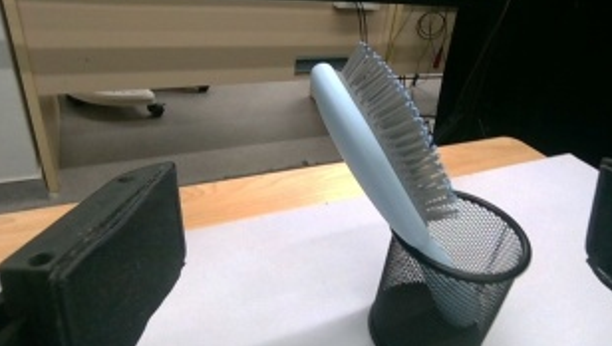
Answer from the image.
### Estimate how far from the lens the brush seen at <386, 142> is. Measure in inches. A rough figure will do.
8 inches

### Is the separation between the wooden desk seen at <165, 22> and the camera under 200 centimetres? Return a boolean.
True

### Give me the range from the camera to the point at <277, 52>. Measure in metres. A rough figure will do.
1.47 metres

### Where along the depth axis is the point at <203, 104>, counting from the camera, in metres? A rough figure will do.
2.04 metres

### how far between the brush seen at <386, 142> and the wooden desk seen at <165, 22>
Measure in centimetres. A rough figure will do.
125 centimetres

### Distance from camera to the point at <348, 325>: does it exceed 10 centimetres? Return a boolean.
True

